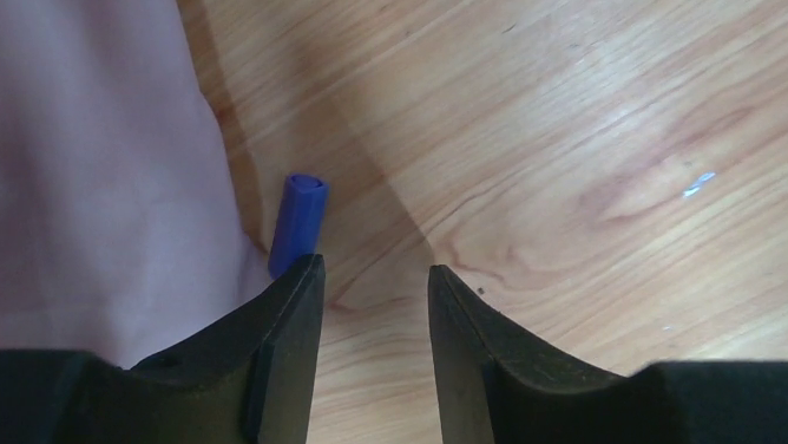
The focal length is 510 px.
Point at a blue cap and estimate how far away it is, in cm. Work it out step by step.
Position in the image: (306, 189)
Edges: (276, 223), (318, 232)
Size in pixels = √((318 - 276)² + (232 - 223)²) = 43 px
Physical size ≈ 1.2 cm
Distance from the camera = focal length · physical size / size in pixels = 510 · 1.2 / 43 = 14.2 cm
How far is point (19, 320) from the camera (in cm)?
15.3
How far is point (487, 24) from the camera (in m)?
0.130
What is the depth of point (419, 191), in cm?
14.7
